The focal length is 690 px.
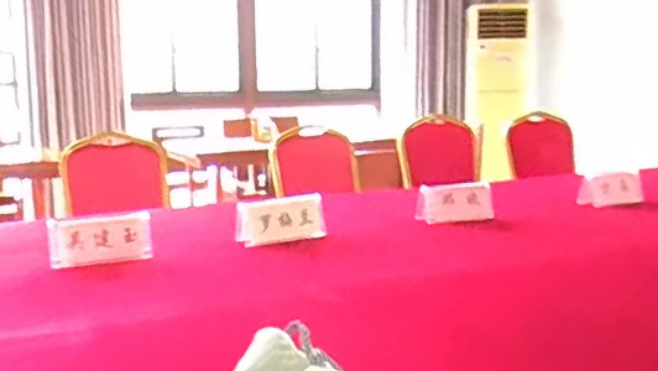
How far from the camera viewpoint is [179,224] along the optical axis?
1.996 m

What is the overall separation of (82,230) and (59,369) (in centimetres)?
68.2

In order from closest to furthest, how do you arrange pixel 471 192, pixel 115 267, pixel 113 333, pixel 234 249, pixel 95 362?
pixel 95 362 < pixel 113 333 < pixel 115 267 < pixel 234 249 < pixel 471 192

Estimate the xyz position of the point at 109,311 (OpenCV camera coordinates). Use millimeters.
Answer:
(-386, 221, 1206)

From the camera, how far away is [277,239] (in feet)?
5.866

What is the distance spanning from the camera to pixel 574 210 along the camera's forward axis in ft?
7.944

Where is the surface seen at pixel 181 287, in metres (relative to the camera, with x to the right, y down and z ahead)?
(-0.286, 0.197, 1.330)

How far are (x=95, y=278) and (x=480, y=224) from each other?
41.88 inches

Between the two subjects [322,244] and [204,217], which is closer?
[322,244]

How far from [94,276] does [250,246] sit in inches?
17.01

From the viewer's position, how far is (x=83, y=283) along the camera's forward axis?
1362 mm

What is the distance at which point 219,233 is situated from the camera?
188.4 cm

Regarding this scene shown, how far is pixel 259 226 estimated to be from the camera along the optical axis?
173.4 centimetres

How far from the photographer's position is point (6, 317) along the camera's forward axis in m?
1.196

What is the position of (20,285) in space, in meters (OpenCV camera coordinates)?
(-0.623, 0.201, 1.378)

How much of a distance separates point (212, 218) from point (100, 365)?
1.069 m

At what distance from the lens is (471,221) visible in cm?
203.5

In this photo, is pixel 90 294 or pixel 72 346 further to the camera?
pixel 90 294

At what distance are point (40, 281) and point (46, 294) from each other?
3.41 inches

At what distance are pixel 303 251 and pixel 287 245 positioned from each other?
0.184 feet

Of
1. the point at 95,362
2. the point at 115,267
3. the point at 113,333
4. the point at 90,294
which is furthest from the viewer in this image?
the point at 115,267

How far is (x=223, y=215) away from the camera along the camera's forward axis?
199.7 cm
